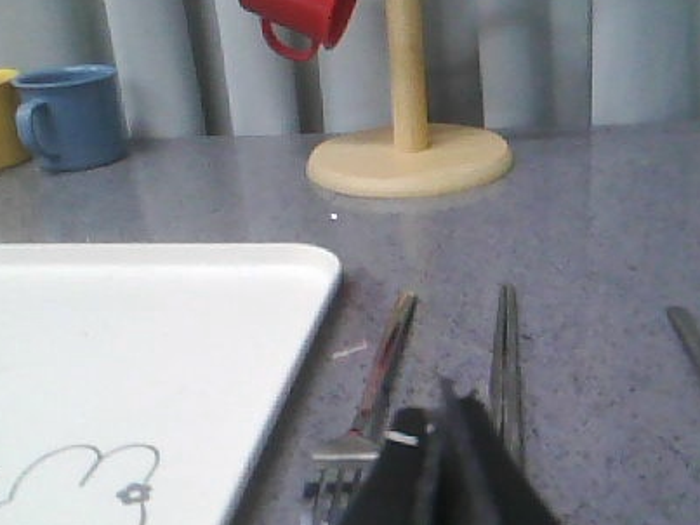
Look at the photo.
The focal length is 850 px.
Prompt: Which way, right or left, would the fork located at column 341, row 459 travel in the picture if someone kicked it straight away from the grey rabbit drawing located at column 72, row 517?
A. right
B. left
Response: A. right

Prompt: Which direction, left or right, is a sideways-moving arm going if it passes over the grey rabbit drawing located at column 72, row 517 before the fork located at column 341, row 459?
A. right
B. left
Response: A. right

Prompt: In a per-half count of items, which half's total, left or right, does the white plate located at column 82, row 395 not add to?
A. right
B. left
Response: A. right

